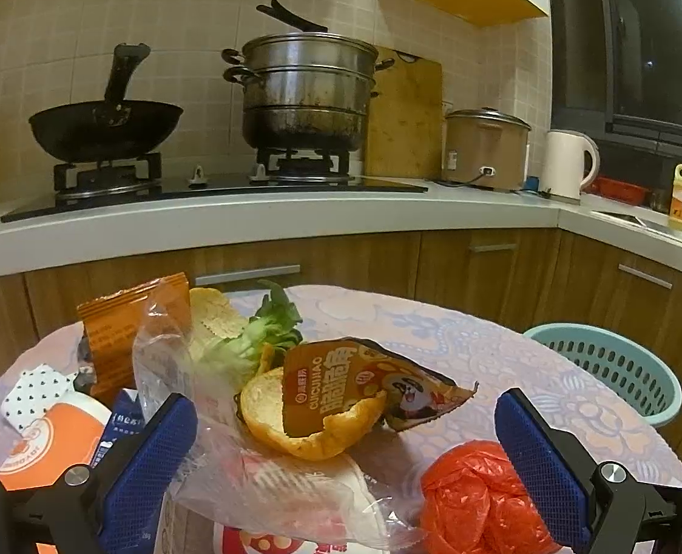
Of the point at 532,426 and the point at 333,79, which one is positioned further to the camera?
the point at 333,79

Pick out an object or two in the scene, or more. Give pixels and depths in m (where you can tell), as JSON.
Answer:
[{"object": "crumpled clear plastic bag", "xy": [250, 473]}, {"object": "orange-brown torn snack wrapper", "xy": [371, 382], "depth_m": 0.194}, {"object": "crumpled red plastic bag", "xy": [480, 510], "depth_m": 0.126}, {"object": "orange foil packet", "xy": [128, 327], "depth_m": 0.176}, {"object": "round tabletop", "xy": [468, 340], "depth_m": 0.367}]

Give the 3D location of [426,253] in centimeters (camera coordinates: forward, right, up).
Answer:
(63.9, 14.9, 4.1)

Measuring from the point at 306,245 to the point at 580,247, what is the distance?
0.683 meters

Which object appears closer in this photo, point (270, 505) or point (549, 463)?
point (549, 463)

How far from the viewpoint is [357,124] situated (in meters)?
0.747

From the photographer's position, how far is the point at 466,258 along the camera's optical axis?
695mm

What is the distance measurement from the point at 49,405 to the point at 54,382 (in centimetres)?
2.0

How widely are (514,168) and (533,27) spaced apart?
2.455ft

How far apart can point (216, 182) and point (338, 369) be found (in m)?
0.503

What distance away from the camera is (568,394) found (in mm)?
281

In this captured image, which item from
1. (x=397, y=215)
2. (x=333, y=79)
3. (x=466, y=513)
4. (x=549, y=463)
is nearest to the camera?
(x=549, y=463)

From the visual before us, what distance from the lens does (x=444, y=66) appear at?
3.943ft

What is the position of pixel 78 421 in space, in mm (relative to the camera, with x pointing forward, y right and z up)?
(141, -131, -70)

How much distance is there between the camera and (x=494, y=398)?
0.908ft

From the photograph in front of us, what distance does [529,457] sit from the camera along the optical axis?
3.18 inches

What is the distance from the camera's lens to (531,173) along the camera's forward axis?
4.204 feet

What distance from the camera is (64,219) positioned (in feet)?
1.138
